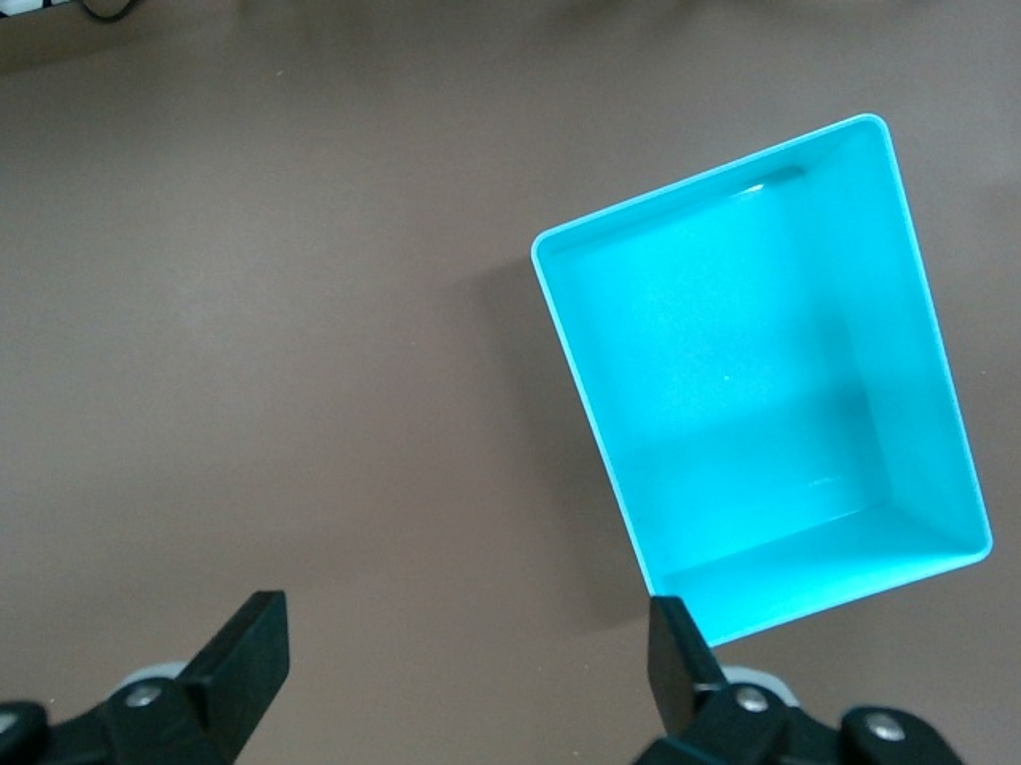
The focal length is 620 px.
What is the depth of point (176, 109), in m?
0.49
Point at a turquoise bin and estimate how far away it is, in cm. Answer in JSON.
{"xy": [766, 400], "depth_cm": 51.8}
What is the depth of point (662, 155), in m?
0.49
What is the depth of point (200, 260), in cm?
51.1
